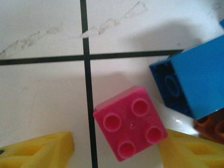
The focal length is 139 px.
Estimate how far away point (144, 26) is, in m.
0.093
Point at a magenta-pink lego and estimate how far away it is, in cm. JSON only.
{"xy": [130, 123], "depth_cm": 7.2}
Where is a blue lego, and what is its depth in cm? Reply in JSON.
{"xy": [199, 80], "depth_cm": 6.4}
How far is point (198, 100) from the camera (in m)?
0.064
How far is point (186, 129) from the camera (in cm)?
9.7
